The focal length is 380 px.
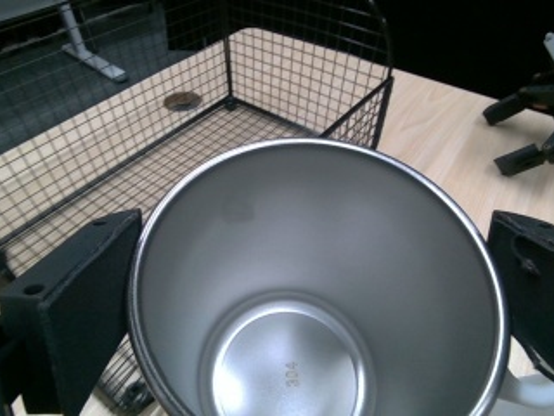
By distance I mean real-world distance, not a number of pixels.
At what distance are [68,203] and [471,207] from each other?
391 millimetres

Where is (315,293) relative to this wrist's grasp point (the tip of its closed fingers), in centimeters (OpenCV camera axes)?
(0.1, 2.0, 0.8)

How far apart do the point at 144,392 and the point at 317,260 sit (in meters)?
0.186

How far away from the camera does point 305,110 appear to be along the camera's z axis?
0.479m

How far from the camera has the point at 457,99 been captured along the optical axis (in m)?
0.507

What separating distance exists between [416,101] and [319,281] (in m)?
0.450

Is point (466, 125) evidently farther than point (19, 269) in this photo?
Yes

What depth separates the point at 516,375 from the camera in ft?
0.817

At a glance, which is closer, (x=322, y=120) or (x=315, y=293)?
(x=315, y=293)

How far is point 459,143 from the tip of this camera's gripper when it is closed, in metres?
0.395

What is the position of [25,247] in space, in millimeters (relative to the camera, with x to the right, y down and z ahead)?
(-214, 33, 321)

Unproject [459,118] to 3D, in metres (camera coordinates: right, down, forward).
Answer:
(0.234, -0.114, 0.477)

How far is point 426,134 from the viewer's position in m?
0.450

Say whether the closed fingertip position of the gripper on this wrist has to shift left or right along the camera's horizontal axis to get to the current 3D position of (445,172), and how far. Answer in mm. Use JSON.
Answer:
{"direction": "right", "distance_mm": 171}

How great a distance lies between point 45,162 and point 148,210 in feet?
0.472

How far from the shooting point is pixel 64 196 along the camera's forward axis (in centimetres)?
36.6

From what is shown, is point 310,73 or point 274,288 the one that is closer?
point 274,288

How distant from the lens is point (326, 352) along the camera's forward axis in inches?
4.42

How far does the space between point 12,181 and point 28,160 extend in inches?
1.25

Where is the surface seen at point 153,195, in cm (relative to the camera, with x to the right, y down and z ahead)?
(-12.0, -1.3, 36.8)

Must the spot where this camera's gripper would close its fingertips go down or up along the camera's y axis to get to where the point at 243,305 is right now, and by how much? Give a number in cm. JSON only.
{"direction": "down", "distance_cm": 2.3}

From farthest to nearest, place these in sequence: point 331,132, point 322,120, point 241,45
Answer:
1. point 241,45
2. point 322,120
3. point 331,132

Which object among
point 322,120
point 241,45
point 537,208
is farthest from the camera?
point 241,45

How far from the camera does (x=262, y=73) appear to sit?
543 mm

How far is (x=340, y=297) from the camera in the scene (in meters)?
0.118

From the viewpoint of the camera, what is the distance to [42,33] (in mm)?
2015

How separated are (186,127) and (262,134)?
0.091 m
